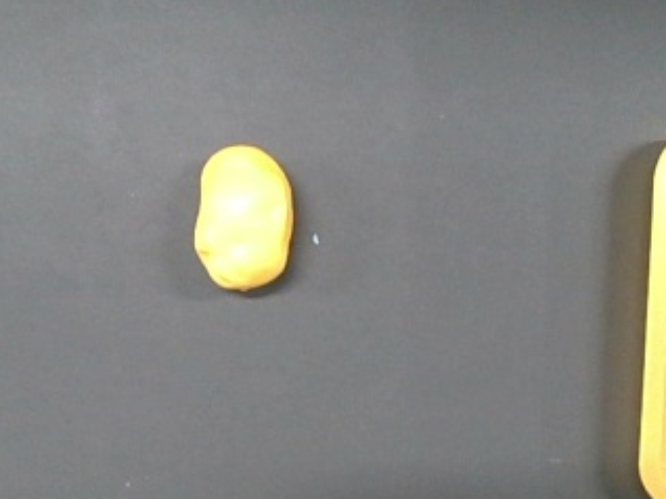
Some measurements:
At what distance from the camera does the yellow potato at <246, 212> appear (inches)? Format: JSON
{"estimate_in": 20.3}
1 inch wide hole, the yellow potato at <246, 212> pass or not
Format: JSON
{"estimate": false}
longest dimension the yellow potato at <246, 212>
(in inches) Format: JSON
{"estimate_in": 3.6}
